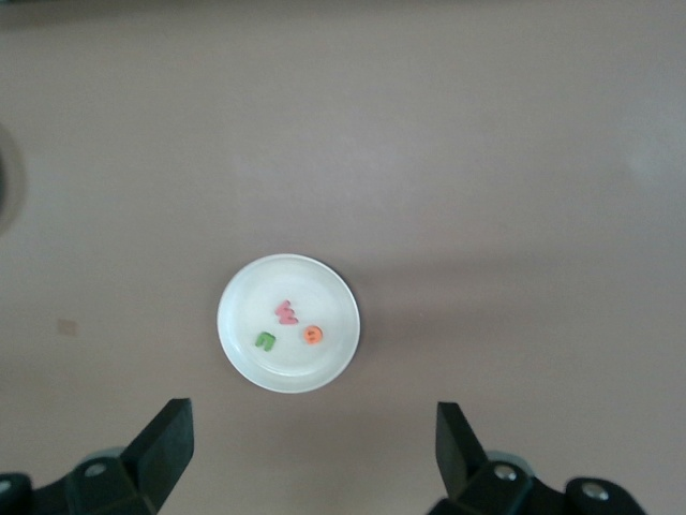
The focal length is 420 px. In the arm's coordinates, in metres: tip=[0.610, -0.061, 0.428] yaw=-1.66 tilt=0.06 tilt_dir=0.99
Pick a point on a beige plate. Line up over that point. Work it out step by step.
Beige plate: pixel (288, 322)
Where the gripper would land: (350, 274)
Gap right in the picture ≈ -0.089 m
Gap up in the picture ≈ -0.068 m
Picture right, in the arm's axes = (cos(yaw), sin(yaw)) = (cos(-1.66), sin(-1.66)) = (-0.089, -0.996)
Picture up, in the arm's axes = (-sin(yaw), cos(yaw)) = (0.996, -0.089)
Move = gap right · picture right + gap up · picture up = -0.089 · (-0.089, -0.996) + (-0.068) · (0.996, -0.089) = (-0.060, 0.095) m
New position = tip + move = (0.610, -0.061) + (-0.060, 0.095) = (0.550, 0.034) m
Distance to move = √((-0.060)² + 0.095²) = 0.112 m
Already lined up (within 0.02 m)? 0.112 ≥ 0.02, so no
